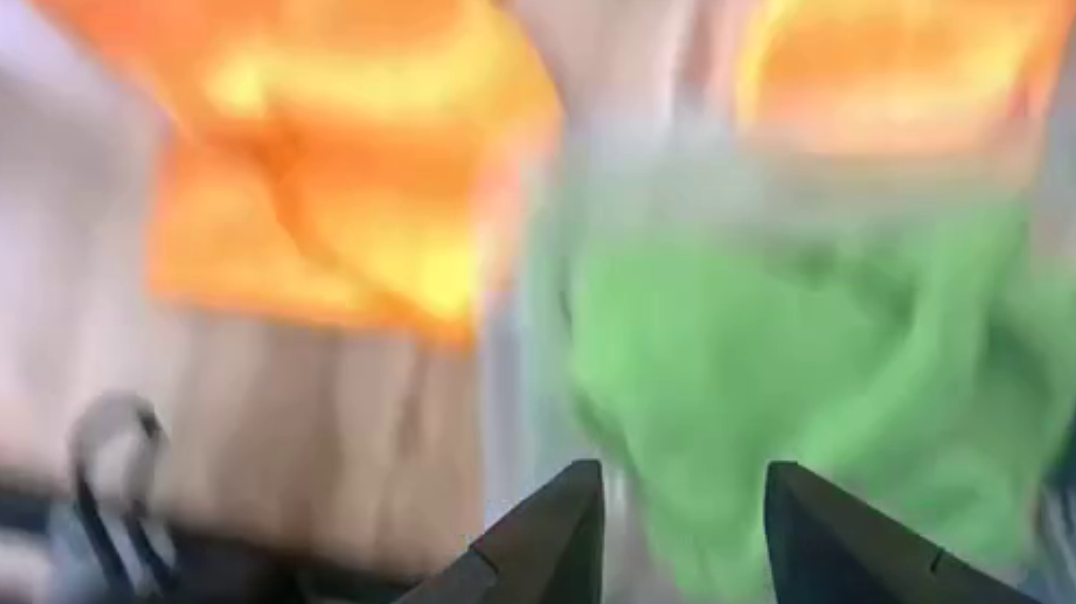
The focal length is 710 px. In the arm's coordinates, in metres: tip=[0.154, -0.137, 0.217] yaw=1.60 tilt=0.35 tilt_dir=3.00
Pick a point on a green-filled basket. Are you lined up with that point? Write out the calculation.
Green-filled basket: pixel (842, 392)
Going straight down, the gripper lands at: (623, 415)
Offset right in the image ≈ 0.101 m
Offset up in the image ≈ 0.011 m
Image right, in the arm's axes = (cos(yaw), sin(yaw)) = (cos(1.60), sin(1.60)) = (-0.029, 1.000)
Image up, in the arm's axes = (-sin(yaw), cos(yaw)) = (-1.000, -0.029)
Move = offset right × image right + offset up × image up = 0.101 × (-0.029, 1.000) + 0.011 × (-1.000, -0.029) = (-0.014, 0.101) m
Target = tip + move = (0.154, -0.137) + (-0.014, 0.101) = (0.140, -0.036) m
Distance to move = √((-0.014)² + 0.101²) = 0.102 m
Lined up (within 0.02 m)? 0.102 ≥ 0.02, so no
